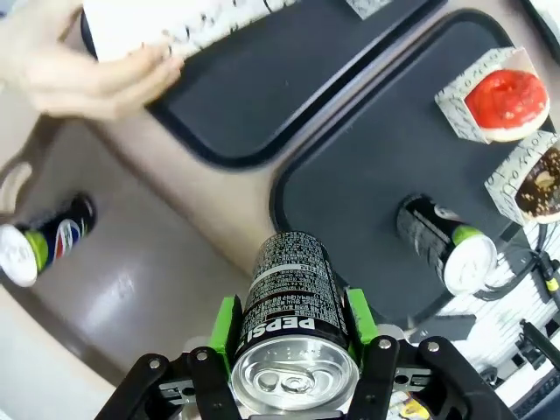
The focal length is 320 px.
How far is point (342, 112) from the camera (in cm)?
28.6
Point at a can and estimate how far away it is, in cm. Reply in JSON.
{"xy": [294, 365], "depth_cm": 11.9}
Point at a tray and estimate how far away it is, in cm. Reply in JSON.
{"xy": [391, 146], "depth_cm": 29.8}
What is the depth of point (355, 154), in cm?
30.0
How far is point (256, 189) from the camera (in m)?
0.309
